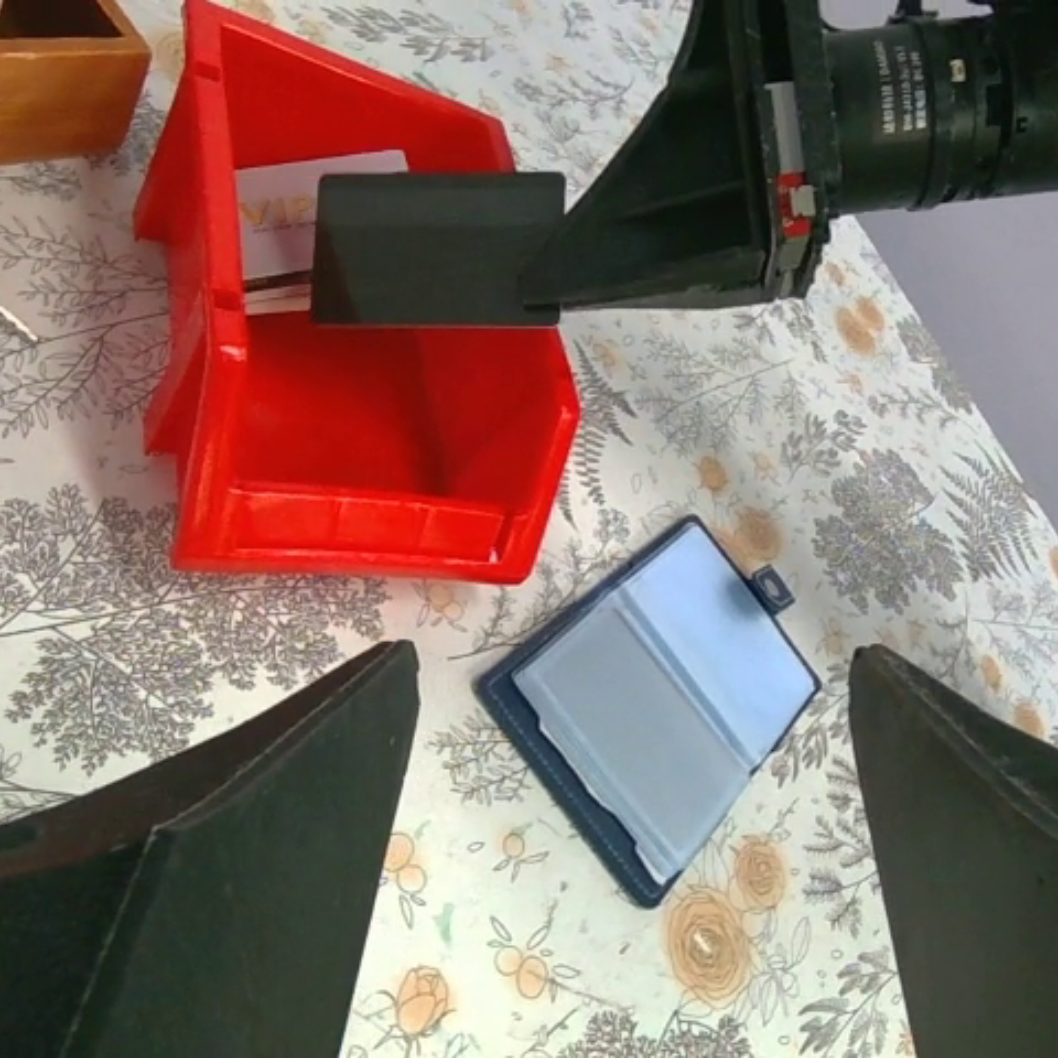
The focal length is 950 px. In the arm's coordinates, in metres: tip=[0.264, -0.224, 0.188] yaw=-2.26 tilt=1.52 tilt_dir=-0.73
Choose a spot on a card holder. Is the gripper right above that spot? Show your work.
Card holder: pixel (646, 699)
Where the gripper would land: (263, 909)
Error right in the picture ~ 0.123 m
Error up in the picture ~ 0.098 m
Picture right, in the arm's axes = (cos(yaw), sin(yaw)) = (cos(-2.26), sin(-2.26)) = (-0.636, -0.772)
Picture up, in the arm's axes = (-sin(yaw), cos(yaw)) = (0.772, -0.636)
Move = error right * picture right + error up * picture up = 0.123 * (-0.636, -0.772) + 0.098 * (0.772, -0.636) = (-0.003, -0.157) m
New position = tip + move = (0.264, -0.224) + (-0.003, -0.157) = (0.261, -0.381) m
Distance to move = sqrt((-0.003)**2 + (-0.157)**2) = 0.157 m
Lined up (within 0.02 m)? 0.157 >= 0.02, so no
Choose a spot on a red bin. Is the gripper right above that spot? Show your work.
Red bin: pixel (366, 441)
Where the gripper would land: (263, 909)
Error right in the picture ~ -0.004 m
Error up in the picture ~ 0.167 m
Picture right, in the arm's axes = (cos(yaw), sin(yaw)) = (cos(-2.26), sin(-2.26)) = (-0.636, -0.772)
Picture up, in the arm's axes = (-sin(yaw), cos(yaw)) = (0.772, -0.636)
Move = error right * picture right + error up * picture up = -0.004 * (-0.636, -0.772) + 0.167 * (0.772, -0.636) = (0.131, -0.103) m
New position = tip + move = (0.264, -0.224) + (0.131, -0.103) = (0.395, -0.327) m
Distance to move = sqrt(0.131**2 + (-0.103)**2) = 0.167 m
Lined up (within 0.02 m)? 0.167 >= 0.02, so no
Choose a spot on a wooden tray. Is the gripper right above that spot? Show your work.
Wooden tray: pixel (29, 104)
Where the gripper would land: (263, 909)
Error right in the picture ~ -0.143 m
Error up in the picture ~ 0.221 m
Picture right, in the arm's axes = (cos(yaw), sin(yaw)) = (cos(-2.26), sin(-2.26)) = (-0.636, -0.772)
Picture up, in the arm's axes = (-sin(yaw), cos(yaw)) = (0.772, -0.636)
Move = error right * picture right + error up * picture up = -0.143 * (-0.636, -0.772) + 0.221 * (0.772, -0.636) = (0.262, -0.030) m
New position = tip + move = (0.264, -0.224) + (0.262, -0.030) = (0.526, -0.254) m
Distance to move = sqrt(0.262**2 + (-0.030)**2) = 0.264 m
Lined up (within 0.02 m)? 0.264 >= 0.02, so no
